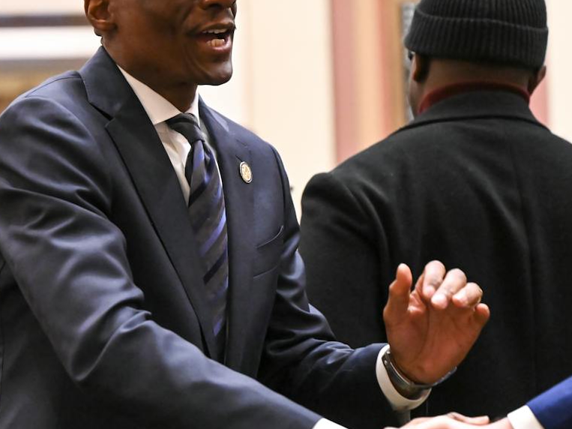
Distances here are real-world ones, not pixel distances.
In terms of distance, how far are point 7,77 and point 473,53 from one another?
7.13 m

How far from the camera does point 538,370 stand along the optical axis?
2.15 metres

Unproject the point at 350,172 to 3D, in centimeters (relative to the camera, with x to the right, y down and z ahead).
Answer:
(10, -7, 217)

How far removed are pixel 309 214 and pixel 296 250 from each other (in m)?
0.11

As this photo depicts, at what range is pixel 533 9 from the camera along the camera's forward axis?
227cm

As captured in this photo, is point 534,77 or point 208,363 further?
point 534,77

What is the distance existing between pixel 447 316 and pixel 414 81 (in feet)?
1.89

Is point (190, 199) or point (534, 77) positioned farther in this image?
point (534, 77)

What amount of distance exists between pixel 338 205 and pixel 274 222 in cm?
16

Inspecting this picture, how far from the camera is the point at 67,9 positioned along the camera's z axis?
8846mm

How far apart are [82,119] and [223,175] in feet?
0.80

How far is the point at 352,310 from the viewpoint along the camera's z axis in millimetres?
2169

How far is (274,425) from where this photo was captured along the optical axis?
170cm

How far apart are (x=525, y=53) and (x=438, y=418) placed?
654mm

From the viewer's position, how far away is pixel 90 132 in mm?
1843

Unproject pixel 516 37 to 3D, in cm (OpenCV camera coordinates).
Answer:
(37, -28, 224)

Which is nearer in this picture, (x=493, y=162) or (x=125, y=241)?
(x=125, y=241)

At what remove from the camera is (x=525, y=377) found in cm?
214

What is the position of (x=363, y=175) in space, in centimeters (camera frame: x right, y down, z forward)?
(12, -6, 216)

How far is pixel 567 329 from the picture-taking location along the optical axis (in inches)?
85.3

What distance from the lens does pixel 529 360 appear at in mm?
2151
